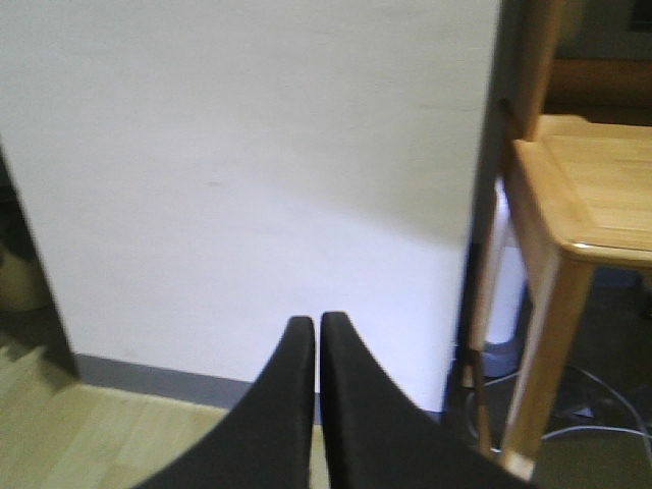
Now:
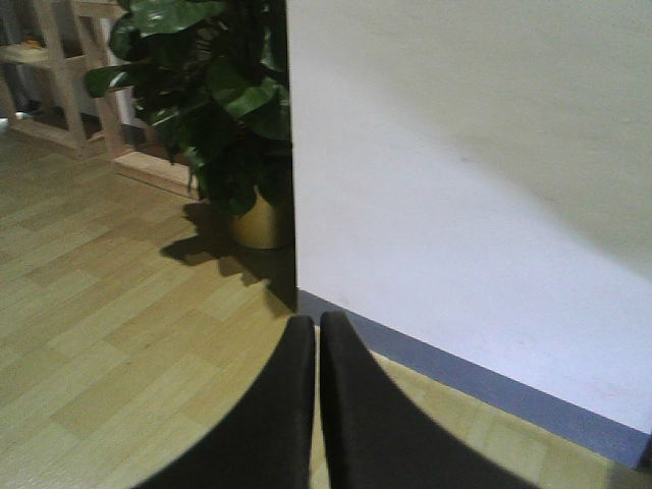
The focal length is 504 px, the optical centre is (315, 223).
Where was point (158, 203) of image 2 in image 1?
out of view
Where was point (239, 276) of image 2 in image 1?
[4, 351]
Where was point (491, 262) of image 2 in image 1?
[267, 284]
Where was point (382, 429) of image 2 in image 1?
on the gripper
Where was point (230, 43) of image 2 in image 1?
out of view
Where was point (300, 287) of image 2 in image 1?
[76, 352]
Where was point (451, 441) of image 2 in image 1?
on the gripper
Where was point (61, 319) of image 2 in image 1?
out of view
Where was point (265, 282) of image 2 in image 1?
[39, 351]
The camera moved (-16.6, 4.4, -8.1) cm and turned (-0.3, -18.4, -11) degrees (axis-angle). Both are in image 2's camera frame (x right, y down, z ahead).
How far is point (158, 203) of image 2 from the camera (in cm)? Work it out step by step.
In image 1: out of view, so can't triangulate
Estimated depth ~ 219.2 cm
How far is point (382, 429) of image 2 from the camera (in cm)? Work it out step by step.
In image 1: it moves with the camera, so can't triangulate
Estimated depth ~ 7.3 cm
